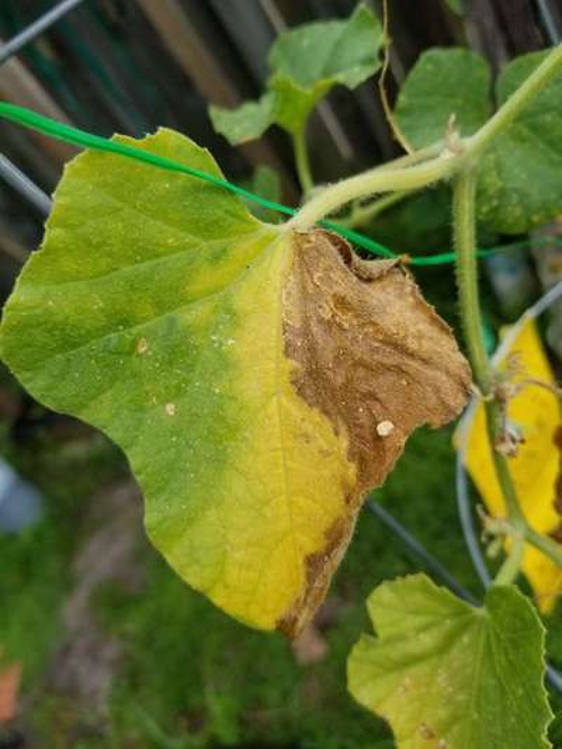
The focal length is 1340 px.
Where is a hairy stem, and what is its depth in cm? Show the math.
Location: (478, 347)
Endpoints: (458, 176), (514, 575)
Span in the image = √((514 − 458)² + (575 − 176)²) = 403 px
True span ≈ 12.0 cm
Depth = focal length × true span ÷ span in the image = 1340 × 12.0 ÷ 403 = 39.9 cm
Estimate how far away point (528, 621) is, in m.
0.379
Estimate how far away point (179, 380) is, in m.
0.349
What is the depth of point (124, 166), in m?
0.344
